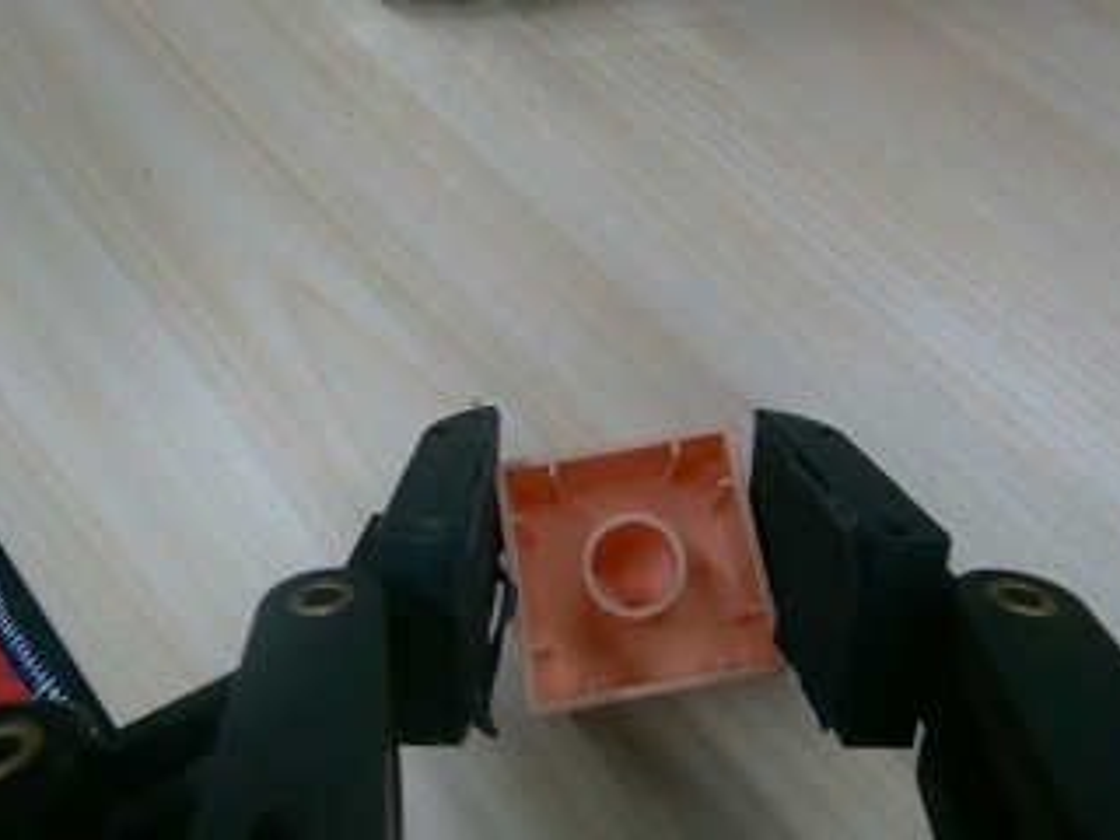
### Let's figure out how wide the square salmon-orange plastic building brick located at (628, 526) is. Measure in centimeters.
It's about 2.9 cm across.

